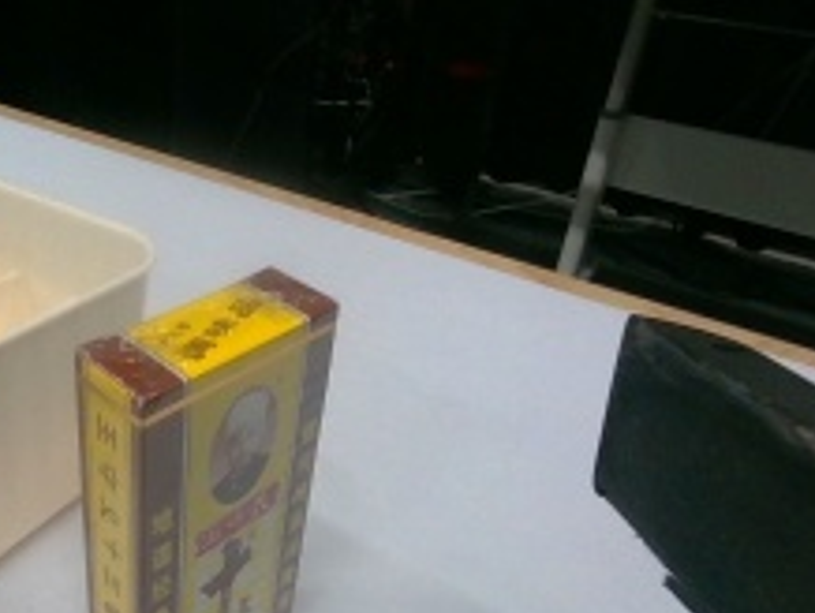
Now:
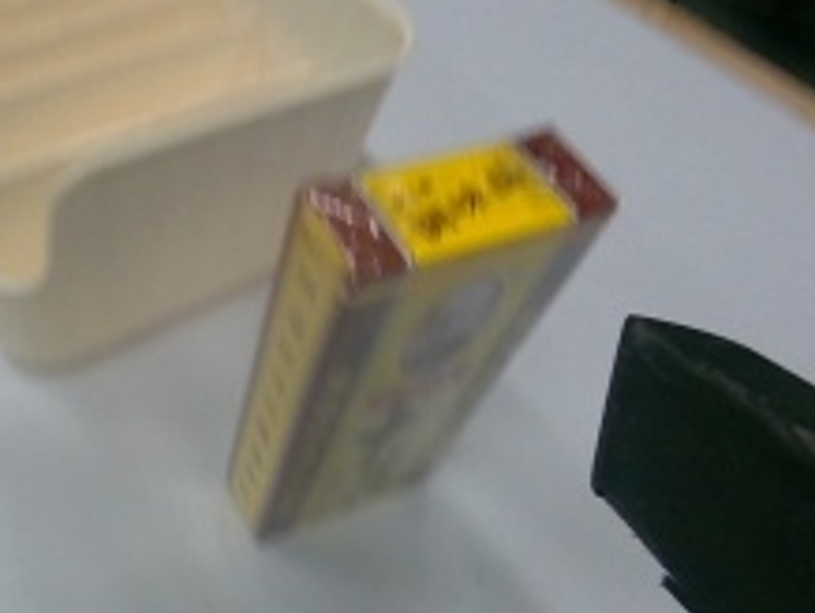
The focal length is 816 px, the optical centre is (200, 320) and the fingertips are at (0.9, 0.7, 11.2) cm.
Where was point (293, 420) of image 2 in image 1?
[134, 581]
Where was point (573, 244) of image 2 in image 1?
[319, 346]
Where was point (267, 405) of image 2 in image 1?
[108, 582]
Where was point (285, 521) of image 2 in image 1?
out of view
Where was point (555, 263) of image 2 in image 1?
[310, 366]
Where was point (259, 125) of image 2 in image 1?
[36, 338]
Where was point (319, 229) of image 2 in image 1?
[103, 377]
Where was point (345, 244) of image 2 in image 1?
[127, 381]
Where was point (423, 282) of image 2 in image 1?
[199, 392]
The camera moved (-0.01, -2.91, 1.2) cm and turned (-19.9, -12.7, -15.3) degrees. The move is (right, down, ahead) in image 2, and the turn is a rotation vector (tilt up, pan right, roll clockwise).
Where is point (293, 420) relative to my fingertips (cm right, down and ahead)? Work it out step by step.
Match in image 1: (134, 581)
Lens distortion: small
With the camera's turn undone = (134, 581) rotated by (19.9, 12.7, 15.3) degrees = (288, 290)
Shift in y = 290 − 420 = -130 px
Pixels from centre = 290 − 320 = -30 px
Depth = (focal length × move down − pixels from centre × move ahead) ÷ shift = (816 × (-2.91) − (-30) × 1.2) ÷ (-130) = (-2374.56 − (-36)) ÷ (-130) = -2338.56 ÷ (-130) = 18.0 cm
Right of the camera = (x − centre x) × depth ÷ focal length = (293 − 200) × 18.0 ÷ 816 = 2.1 cm
Down from the camera = (y − centre y) × depth ÷ focal length = (420 − 320) × 18.0 ÷ 816 = 2.2 cm
From the fingertips = (right, down, depth) − fingertips = (2.1, 2.2, 18.0) − (0.9, 0.7, 11.2) = (1.2, 1.5, 6.8) cm
Between the fingers? no
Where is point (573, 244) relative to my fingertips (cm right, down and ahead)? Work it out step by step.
Match in image 1: (319, 346)
Lens distortion: small
With the camera's turn undone = (319, 346) rotated by (19.9, 12.7, 15.3) degrees = (551, 110)
Shift in y = 110 − 244 = -134 px
Pixels from centre = 110 − 320 = -210 px
Depth = (focal length × move down − pixels from centre × move ahead) ÷ shift = (816 × (-2.91) − (-210) × 1.2) ÷ (-134) = (-2374.56 − (-252)) ÷ (-134) = -2122.56 ÷ (-134) = 15.8 cm
Right of the camera = (x − centre x) × depth ÷ focal length = (573 − 200) × 15.8 ÷ 816 = 7.2 cm
Down from the camera = (y − centre y) × depth ÷ focal length = (244 − 320) × 15.8 ÷ 816 = -1.5 cm
From the fingertips = (right, down, depth) − fingertips = (7.2, -1.5, 15.8) − (0.9, 0.7, 11.2) = (6.3, -2.2, 4.6) cm
Between the fingers? no
